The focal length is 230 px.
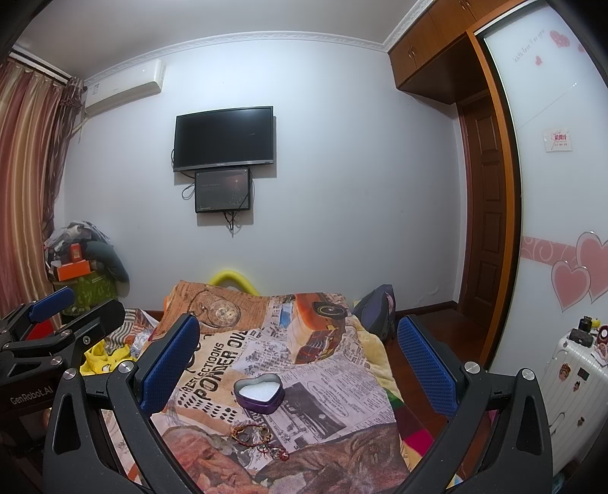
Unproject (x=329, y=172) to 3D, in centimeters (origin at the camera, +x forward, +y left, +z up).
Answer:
(161.8, -23.7, 56.9)

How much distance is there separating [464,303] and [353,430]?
210.0 cm

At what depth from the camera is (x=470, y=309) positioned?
1666mm

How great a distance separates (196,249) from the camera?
5.290ft

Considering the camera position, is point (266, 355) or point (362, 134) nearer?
point (266, 355)

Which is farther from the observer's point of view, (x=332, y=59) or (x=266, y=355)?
(x=332, y=59)

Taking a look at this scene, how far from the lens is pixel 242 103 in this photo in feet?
4.819

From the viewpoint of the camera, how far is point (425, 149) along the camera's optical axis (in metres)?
1.660

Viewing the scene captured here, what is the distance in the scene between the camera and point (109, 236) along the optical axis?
1.496m

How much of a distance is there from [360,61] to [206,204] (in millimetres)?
1761

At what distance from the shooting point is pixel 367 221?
1.705 meters

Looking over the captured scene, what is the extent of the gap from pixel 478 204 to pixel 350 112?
132.9cm

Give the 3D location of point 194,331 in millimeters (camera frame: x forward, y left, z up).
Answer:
(102, 50, -39)

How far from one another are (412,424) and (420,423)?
0.051ft

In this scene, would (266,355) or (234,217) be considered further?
(234,217)

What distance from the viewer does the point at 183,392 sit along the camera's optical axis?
371 mm

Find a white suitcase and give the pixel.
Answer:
(566, 384)

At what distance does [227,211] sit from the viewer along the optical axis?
1597 mm
